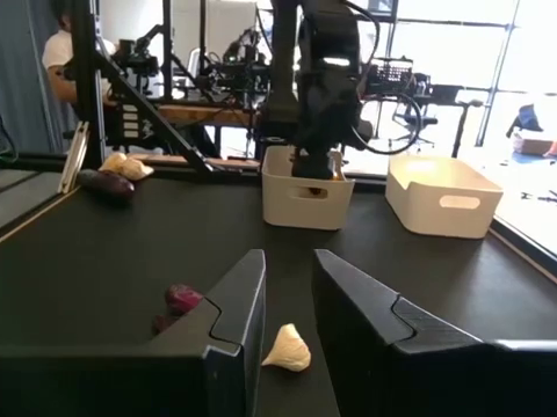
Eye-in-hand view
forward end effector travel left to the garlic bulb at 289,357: 143 millimetres
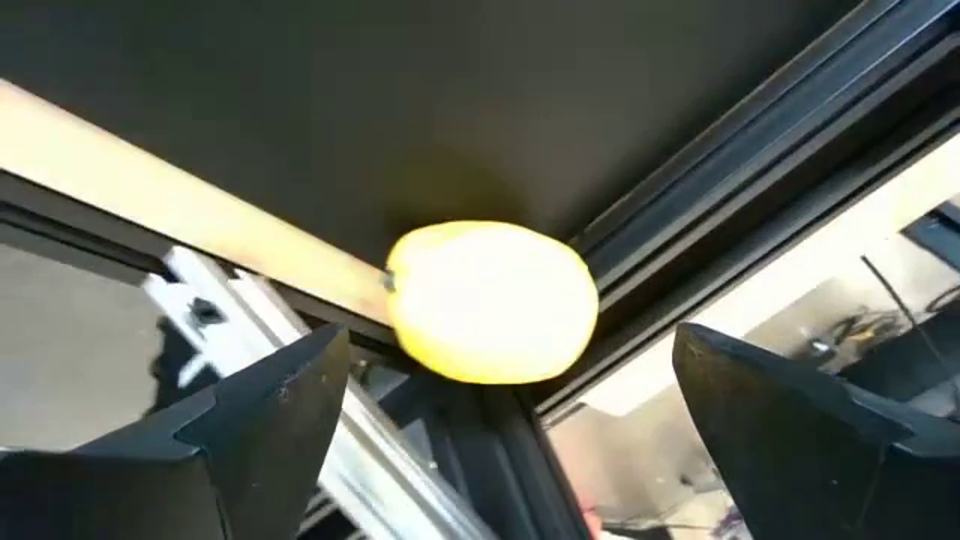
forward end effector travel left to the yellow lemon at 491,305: 35 millimetres
